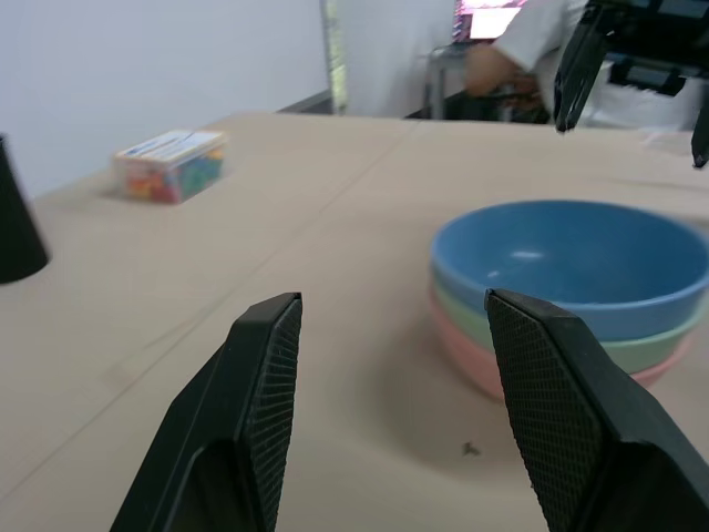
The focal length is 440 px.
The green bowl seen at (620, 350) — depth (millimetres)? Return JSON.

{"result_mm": 193}

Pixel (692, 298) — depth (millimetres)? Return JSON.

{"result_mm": 192}

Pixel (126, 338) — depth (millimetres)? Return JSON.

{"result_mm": 338}

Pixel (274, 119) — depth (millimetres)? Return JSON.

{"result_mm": 853}

